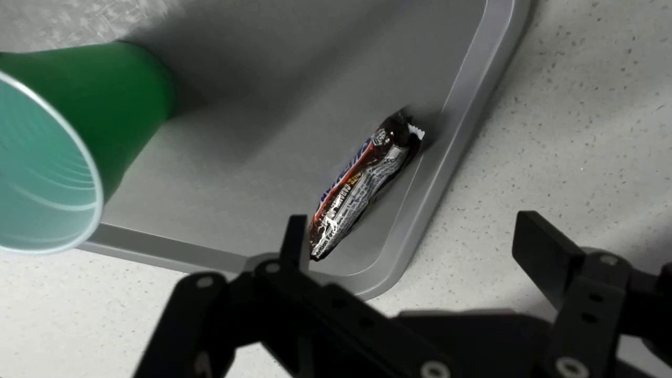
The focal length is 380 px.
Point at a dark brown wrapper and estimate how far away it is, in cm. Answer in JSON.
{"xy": [363, 184], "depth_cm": 26.7}
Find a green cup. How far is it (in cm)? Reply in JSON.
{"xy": [121, 95], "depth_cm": 17.4}
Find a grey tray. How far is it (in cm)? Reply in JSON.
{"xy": [428, 195], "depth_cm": 28.2}
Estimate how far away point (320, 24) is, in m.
0.231
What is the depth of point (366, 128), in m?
0.262
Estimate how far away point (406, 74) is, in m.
0.243
